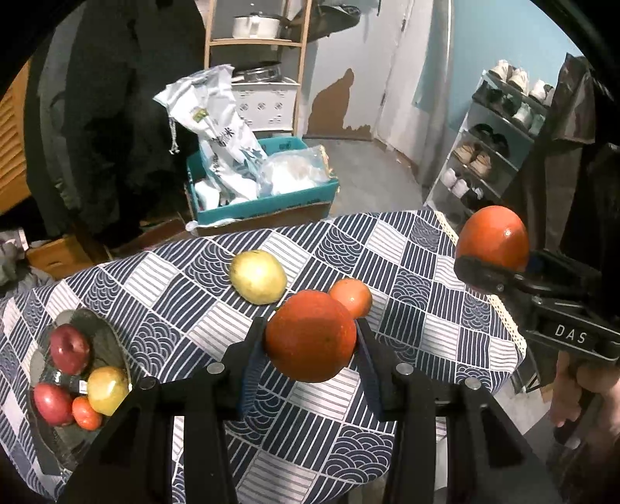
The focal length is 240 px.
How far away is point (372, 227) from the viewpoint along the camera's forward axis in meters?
0.442

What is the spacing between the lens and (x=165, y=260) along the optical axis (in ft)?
1.045

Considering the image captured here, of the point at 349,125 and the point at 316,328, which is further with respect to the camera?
the point at 349,125

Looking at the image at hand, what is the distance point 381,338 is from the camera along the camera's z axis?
328mm

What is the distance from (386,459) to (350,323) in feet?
0.742

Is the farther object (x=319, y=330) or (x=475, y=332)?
(x=475, y=332)

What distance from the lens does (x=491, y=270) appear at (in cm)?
11.3

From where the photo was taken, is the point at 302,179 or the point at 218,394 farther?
the point at 302,179

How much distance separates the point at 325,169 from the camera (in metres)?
0.528

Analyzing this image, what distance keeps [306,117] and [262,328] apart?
5.529 ft

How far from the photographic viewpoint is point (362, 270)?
40.1 cm

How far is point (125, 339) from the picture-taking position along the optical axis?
246 mm

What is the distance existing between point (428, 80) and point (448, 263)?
1531 mm

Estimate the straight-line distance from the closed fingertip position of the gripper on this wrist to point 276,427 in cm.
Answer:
18.6

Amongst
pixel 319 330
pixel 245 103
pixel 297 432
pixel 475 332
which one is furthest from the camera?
pixel 245 103

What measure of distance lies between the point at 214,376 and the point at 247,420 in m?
0.209

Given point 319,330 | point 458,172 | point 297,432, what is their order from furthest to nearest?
point 458,172, point 297,432, point 319,330

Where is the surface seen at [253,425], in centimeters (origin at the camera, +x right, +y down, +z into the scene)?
(-6.2, 18.6, 21.9)

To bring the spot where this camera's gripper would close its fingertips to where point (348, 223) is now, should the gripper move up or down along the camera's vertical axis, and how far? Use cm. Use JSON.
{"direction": "up", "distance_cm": 10.6}

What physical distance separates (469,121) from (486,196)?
1.245ft

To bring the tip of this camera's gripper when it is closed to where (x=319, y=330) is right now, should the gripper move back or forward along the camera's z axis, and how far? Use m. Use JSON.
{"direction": "back", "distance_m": 0.035}

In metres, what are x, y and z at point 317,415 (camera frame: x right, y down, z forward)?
(0.012, 0.185, 0.243)

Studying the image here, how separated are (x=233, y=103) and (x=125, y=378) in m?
0.606

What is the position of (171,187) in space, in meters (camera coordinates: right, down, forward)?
(-0.364, -0.198, 0.535)

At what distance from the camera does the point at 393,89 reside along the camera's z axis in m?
1.355

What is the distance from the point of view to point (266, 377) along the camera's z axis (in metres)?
0.265

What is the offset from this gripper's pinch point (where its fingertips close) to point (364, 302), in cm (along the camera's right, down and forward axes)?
(7.4, 1.9, 17.5)
